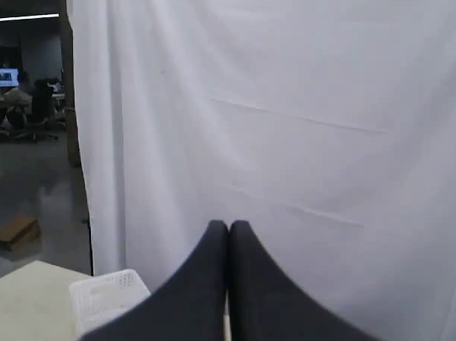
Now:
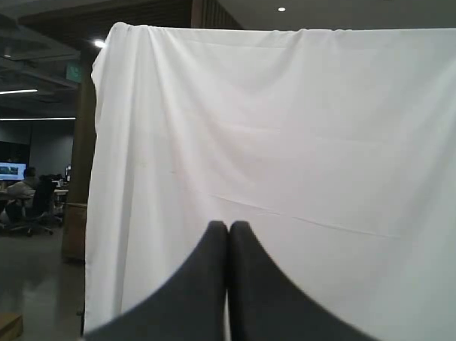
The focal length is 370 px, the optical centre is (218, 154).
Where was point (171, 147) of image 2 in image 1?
[158, 42]
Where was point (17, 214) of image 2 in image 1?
[19, 121]
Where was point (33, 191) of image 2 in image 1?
[30, 97]
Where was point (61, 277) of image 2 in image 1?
[72, 180]
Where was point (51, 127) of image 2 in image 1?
[37, 26]
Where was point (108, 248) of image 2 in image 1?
[104, 158]
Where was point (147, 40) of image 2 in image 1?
out of view
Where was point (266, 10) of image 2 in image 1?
out of view
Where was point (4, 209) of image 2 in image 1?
[5, 117]
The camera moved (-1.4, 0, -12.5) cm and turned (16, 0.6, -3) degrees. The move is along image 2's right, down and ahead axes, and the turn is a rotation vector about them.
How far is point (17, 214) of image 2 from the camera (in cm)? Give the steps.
In image 1: (19, 121)
Lens distortion: small
Corrected for the turn = (19, 121) rotated by (-16, -0.6, 3) degrees = (11, 215)
Disparity in x = 11 - 17 = -6 px, too small to triangulate
Estimated depth ~ 532.6 cm
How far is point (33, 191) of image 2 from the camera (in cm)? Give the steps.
In image 1: (30, 97)
Lens distortion: small
Corrected for the turn = (30, 97) rotated by (-16, -0.6, 3) degrees = (27, 191)
Disparity in x = 27 - 33 = -6 px, too small to triangulate
Estimated depth ~ 530.1 cm
